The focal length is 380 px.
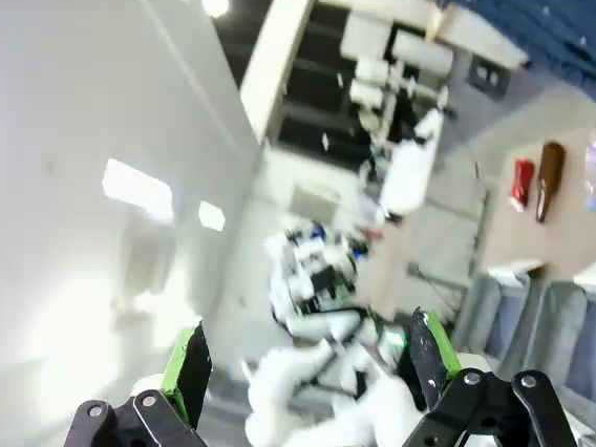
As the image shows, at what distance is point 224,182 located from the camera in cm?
447.3

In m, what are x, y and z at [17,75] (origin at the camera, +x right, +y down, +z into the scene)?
(-1.094, -0.594, 1.140)

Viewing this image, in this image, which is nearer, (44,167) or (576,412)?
(576,412)

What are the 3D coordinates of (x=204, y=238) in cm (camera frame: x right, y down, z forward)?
(-104.8, 16.7, 420.9)

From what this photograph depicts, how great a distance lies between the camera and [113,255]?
7.756ft

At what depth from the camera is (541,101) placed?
93.61 inches

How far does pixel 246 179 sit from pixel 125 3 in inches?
153.83

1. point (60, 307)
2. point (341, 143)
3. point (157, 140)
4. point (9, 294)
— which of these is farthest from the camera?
point (341, 143)

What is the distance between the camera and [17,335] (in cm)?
147.5

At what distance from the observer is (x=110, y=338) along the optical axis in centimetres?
250.6

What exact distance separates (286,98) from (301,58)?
754mm

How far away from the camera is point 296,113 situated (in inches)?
231.68

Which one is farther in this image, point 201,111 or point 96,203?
point 201,111

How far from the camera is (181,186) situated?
3.232 metres

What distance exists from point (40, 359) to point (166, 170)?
169.6 centimetres

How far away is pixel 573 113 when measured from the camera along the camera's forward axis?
191.2 centimetres

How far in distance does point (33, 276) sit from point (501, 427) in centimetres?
201.1

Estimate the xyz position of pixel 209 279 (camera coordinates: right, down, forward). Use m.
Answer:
(-1.142, 0.720, 4.834)

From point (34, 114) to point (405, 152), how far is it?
6.946ft

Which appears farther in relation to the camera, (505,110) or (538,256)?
(505,110)

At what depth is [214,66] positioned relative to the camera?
316.1 centimetres

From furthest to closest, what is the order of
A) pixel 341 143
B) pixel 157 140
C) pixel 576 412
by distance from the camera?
1. pixel 341 143
2. pixel 157 140
3. pixel 576 412

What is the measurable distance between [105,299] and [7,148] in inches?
55.24
